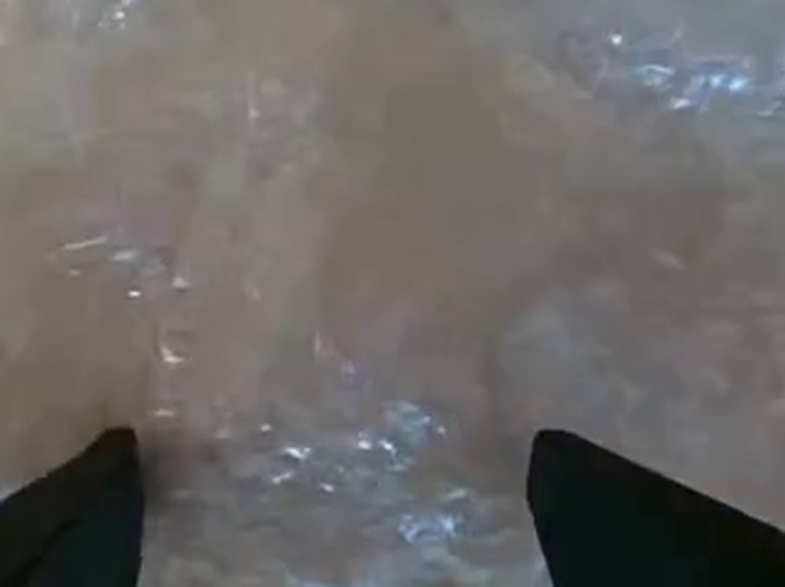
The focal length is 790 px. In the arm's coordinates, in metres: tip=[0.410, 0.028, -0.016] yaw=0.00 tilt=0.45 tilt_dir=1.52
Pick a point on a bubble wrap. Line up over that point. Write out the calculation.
Bubble wrap: pixel (337, 193)
Spot straight below the gripper: (355, 468)
Offset right in the image: about -0.002 m
Offset up in the image: about 0.039 m
Image right, in the arm's axes = (cos(yaw), sin(yaw)) = (cos(0.00), sin(0.00)) = (1.000, 0.000)
Image up, in the arm's axes = (-sin(yaw), cos(yaw)) = (0.000, 1.000)
Move = offset right * image right + offset up * image up = -0.002 * (1.000, 0.000) + 0.039 * (0.000, 1.000) = (-0.002, 0.039) m
Target = tip + move = (0.410, 0.028) + (-0.002, 0.039) = (0.408, 0.067) m
Distance to move = sqrt((-0.002)^2 + 0.039^2) = 0.039 m
Lined up before moving (within 0.02 m)? 0.039 >= 0.02, so no
